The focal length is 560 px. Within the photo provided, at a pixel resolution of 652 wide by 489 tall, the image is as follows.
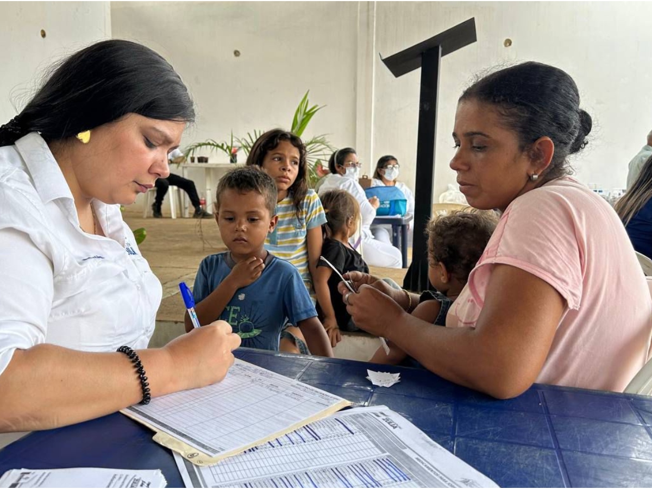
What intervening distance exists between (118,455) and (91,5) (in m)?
6.50

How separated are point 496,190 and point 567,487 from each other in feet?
2.17

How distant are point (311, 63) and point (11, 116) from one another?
5.92 metres

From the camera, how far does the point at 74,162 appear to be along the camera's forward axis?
1001mm

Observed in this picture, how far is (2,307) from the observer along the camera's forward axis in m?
0.68

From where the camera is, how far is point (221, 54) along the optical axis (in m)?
10.3

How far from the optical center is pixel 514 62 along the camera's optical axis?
48.2 inches

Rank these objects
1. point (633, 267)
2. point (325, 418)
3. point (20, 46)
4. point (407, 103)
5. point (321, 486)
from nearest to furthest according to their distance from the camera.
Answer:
1. point (321, 486)
2. point (325, 418)
3. point (633, 267)
4. point (20, 46)
5. point (407, 103)

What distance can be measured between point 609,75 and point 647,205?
7.17m

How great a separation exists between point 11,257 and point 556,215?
2.85ft

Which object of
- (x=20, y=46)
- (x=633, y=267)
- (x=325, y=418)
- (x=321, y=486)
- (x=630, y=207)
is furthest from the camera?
(x=20, y=46)

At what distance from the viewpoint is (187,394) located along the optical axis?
896 mm

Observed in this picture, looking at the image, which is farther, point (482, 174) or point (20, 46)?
point (20, 46)

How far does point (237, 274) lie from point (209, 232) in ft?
20.7

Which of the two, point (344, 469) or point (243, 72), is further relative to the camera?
point (243, 72)

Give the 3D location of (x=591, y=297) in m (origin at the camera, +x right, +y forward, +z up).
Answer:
(0.47, 1.01, -0.09)

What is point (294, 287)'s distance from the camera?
185 cm

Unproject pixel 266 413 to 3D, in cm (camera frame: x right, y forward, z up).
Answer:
(-9, 83, -25)

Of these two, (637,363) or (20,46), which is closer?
(637,363)

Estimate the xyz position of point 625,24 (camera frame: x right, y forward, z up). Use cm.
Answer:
(473, 907, 349)

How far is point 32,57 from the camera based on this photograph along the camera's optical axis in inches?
209

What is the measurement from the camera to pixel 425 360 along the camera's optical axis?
1.04m

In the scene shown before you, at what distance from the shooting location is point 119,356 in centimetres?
80
